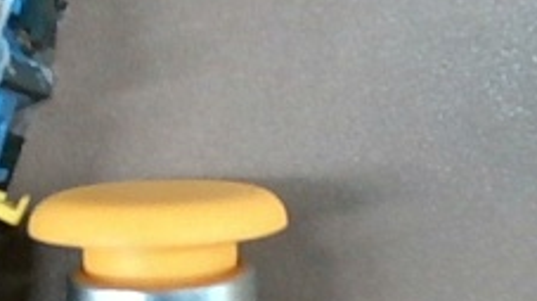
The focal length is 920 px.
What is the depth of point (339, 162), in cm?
15.7
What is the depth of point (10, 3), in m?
0.131
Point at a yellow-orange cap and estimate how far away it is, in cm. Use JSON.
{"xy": [145, 233], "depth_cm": 12.9}
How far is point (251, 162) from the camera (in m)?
0.158
